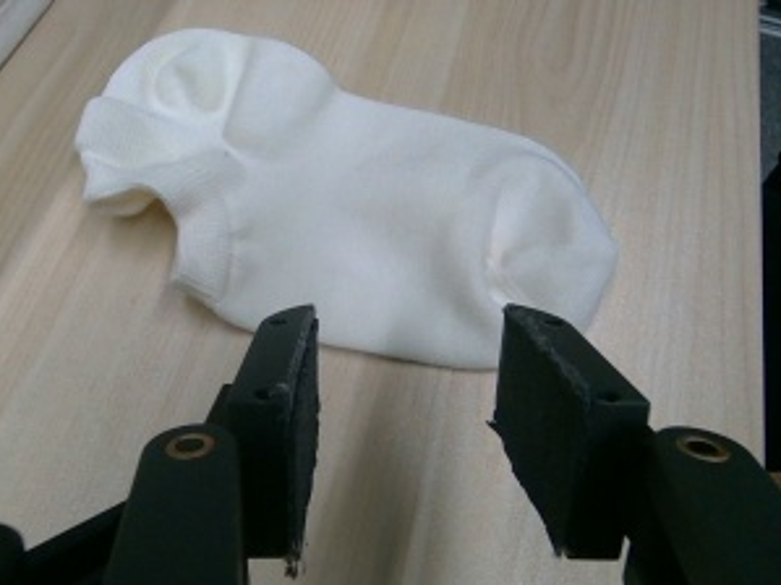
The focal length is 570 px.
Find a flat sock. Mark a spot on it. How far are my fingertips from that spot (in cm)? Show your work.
Where the fingertips would meet: pixel (408, 351), depth: about 11.4 cm
Flat sock: pixel (356, 220), depth: about 16.5 cm
Forward = object depth - fingertip depth = 16.5 - 11.4 = 5.1 cm
Right of the fingertips: about -1.1 cm
Down from the fingertips: about -3.5 cm
Straight-line distance = sqrt(forward^2 + right^2 + down^2) = sqrt(5.1^2 + (-1.1)^2 + (-3.5)^2) = 6.3 cm
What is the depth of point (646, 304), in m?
0.161
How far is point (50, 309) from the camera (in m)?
0.150
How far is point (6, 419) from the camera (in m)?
0.139
